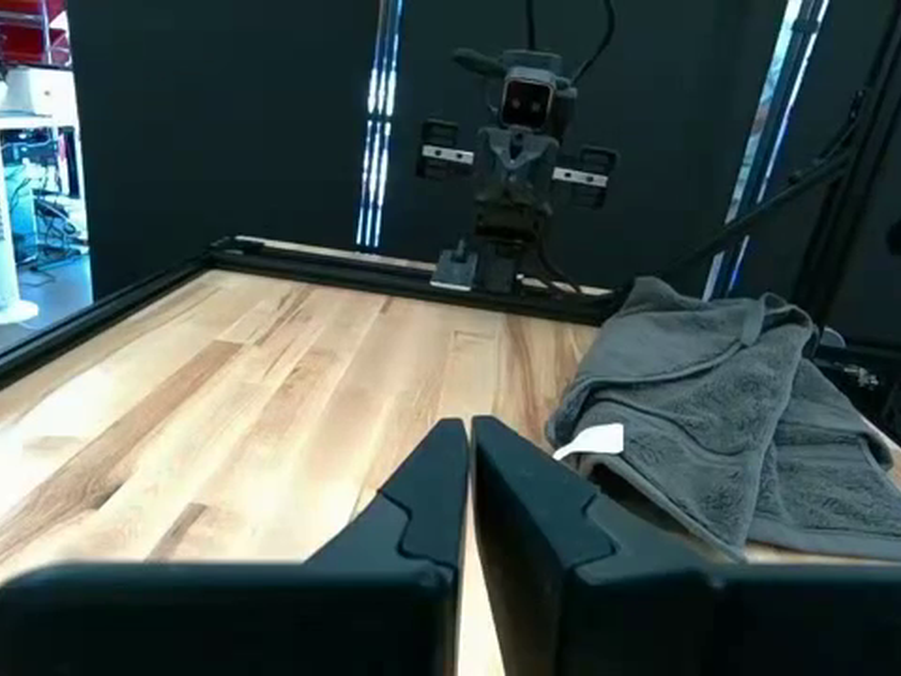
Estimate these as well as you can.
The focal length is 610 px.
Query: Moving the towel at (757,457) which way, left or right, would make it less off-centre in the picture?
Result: left
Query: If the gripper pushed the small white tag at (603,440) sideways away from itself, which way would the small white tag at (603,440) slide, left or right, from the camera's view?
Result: right
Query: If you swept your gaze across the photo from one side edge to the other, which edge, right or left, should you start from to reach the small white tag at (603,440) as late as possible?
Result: left
